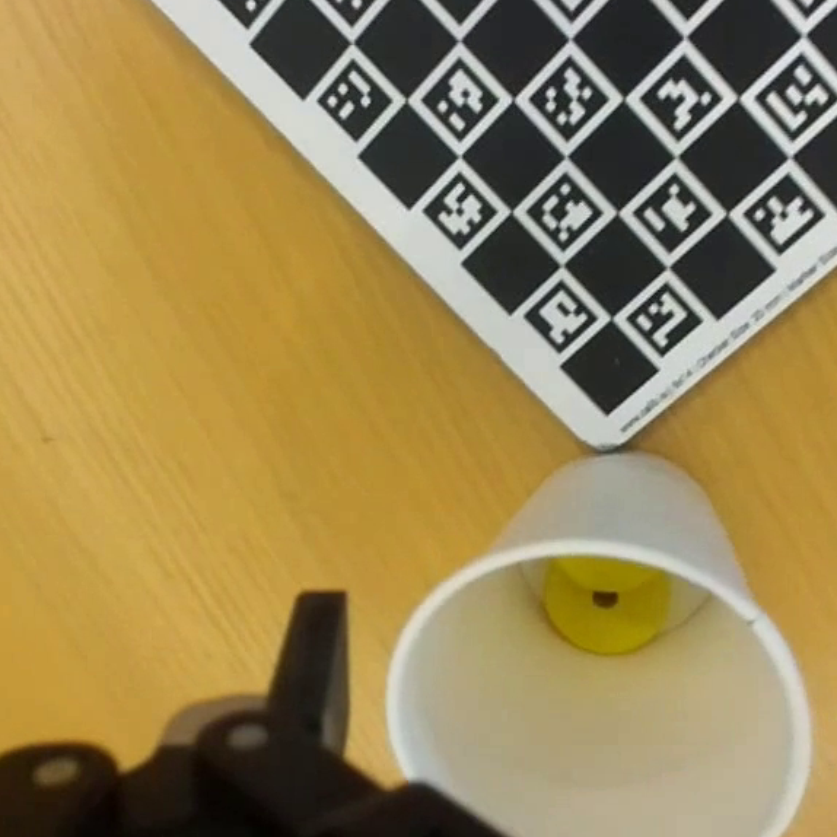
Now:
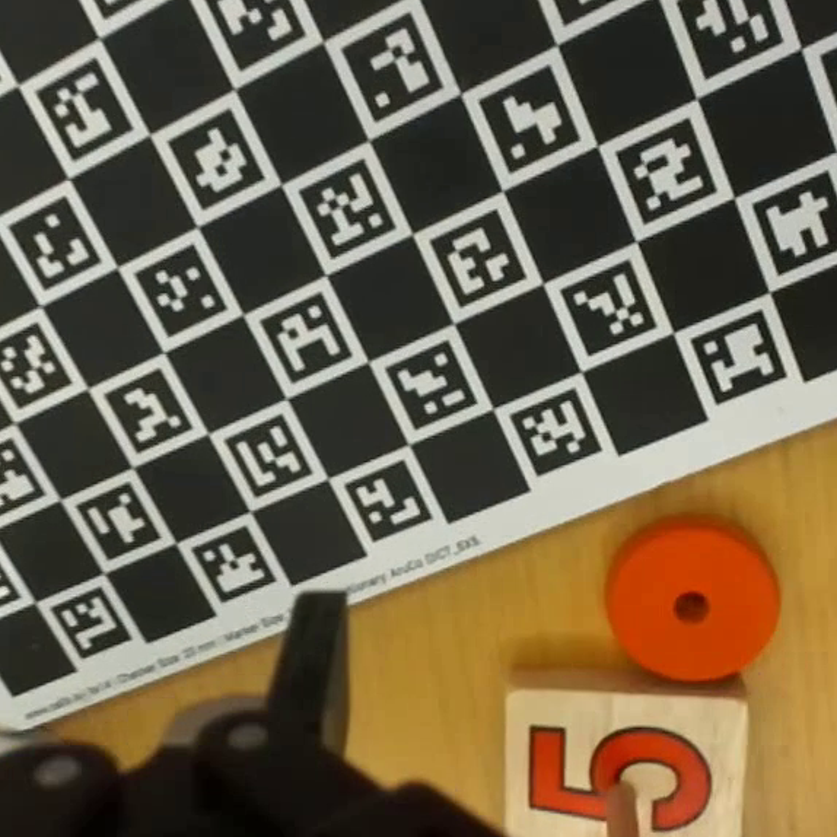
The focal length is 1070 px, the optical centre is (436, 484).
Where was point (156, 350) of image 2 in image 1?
[678, 38]
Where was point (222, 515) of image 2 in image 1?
[764, 171]
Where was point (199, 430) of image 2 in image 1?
[729, 98]
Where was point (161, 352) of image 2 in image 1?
[682, 38]
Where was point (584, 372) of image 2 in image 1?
out of view
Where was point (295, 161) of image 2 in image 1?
out of view
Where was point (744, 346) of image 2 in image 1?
out of view
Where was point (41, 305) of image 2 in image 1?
[570, 38]
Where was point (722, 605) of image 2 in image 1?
out of view
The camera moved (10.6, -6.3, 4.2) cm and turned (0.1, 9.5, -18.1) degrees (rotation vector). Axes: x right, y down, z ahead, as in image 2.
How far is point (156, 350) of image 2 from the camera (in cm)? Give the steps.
Match in image 1: (678, 38)
Lens distortion: small
With the camera's turn undone = (678, 38) rotated by (-0.1, -9.5, 18.1) degrees = (620, 122)
Disparity in x = 620 − 156 = 464 px
Pixels from centre = 620 − 436 = 184 px
Depth = (focal length × move right − pixels from centre × move ahead) / disparity = (1070 × 10.6 − 184 × 4.2) / 464 = (11342 − 772.8) / 464 = 10569.2 / 464 = 22.8 cm
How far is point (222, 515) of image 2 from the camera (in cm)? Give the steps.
Match in image 1: (764, 171)
Lens distortion: small
With the camera's turn undone = (764, 171) rotated by (-0.1, -9.5, 18.1) degrees = (656, 271)
Disparity in x = 656 − 222 = 434 px
Pixels from centre = 656 − 436 = 220 px
Depth = (focal length × move right − pixels from centre × move ahead) / disparity = (1070 × 10.6 − 220 × 4.2) / 434 = (11342 − 924) / 434 = 10418 / 434 = 24.0 cm
